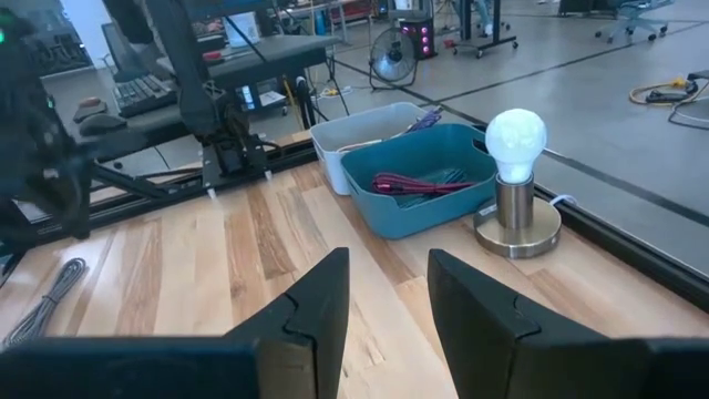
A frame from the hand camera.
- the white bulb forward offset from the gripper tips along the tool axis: 25.7 cm
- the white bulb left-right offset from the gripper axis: 14.6 cm right
